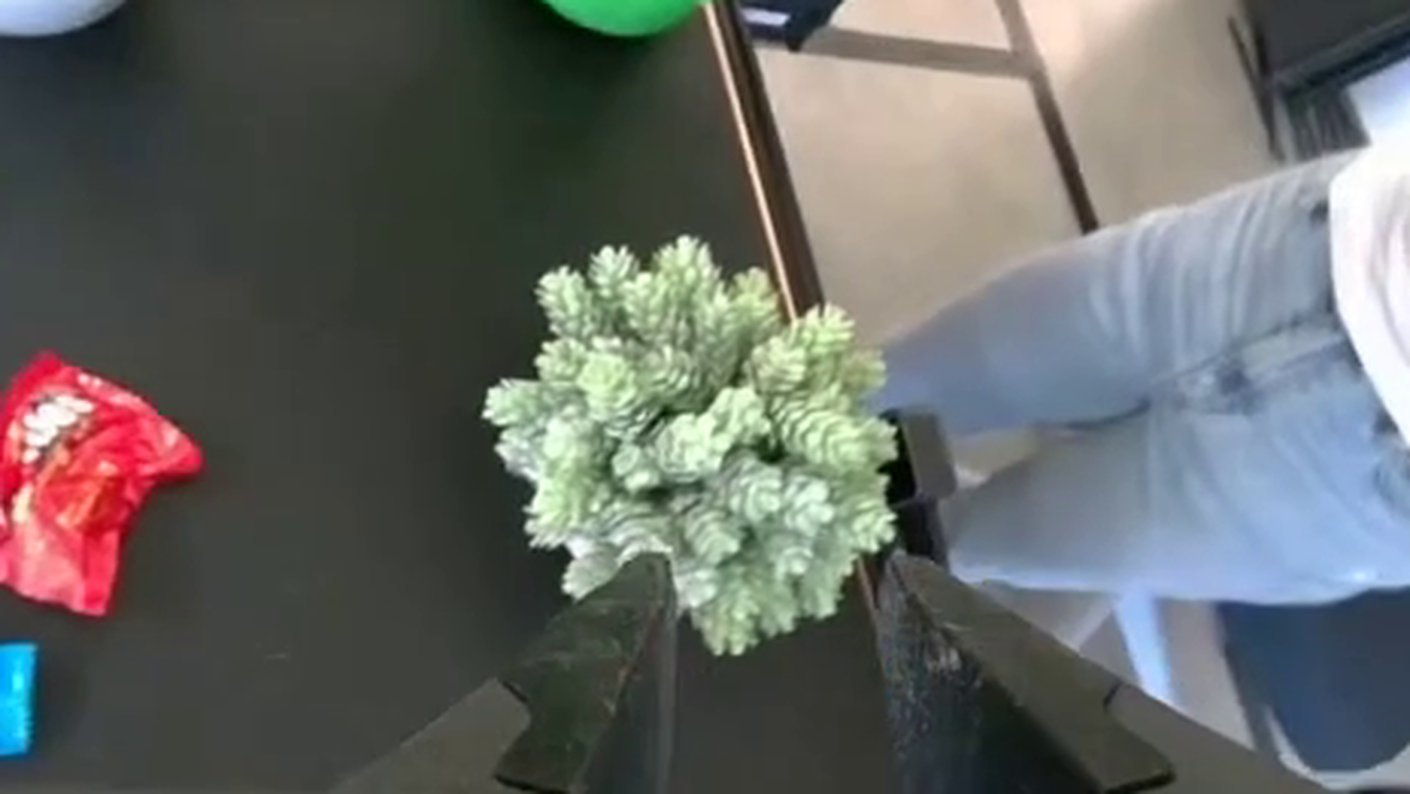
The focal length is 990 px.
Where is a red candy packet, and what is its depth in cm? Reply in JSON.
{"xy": [89, 447], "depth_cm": 33.7}
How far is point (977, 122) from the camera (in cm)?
203.8
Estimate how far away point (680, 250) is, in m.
0.36
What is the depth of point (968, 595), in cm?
9.3
